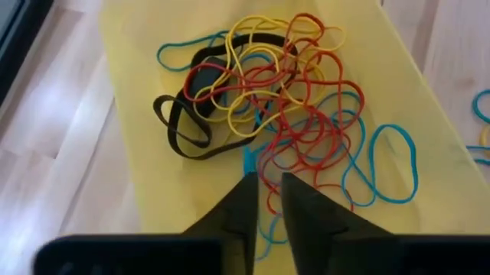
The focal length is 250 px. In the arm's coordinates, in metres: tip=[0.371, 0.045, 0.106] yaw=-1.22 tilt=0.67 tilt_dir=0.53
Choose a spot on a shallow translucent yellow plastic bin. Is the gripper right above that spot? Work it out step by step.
Shallow translucent yellow plastic bin: at (182, 186)
Where the gripper would land: (277, 199)
Error right in the image ≈ -0.082 m
Error up in the image ≈ 0.012 m
Image right, in the arm's axes = (cos(yaw), sin(yaw)) = (cos(-1.22), sin(-1.22)) = (0.344, -0.939)
Image up, in the arm's axes = (-sin(yaw), cos(yaw)) = (0.939, 0.344)
Move = error right × image right + error up × image up = -0.082 × (0.344, -0.939) + 0.012 × (0.939, 0.344) = (-0.017, 0.081) m
Target = tip + move = (0.371, 0.045) + (-0.017, 0.081) = (0.354, 0.126) m
Distance to move = √((-0.017)² + 0.081²) = 0.083 m
Lined up (within 0.02 m)? 0.083 ≥ 0.02, so no
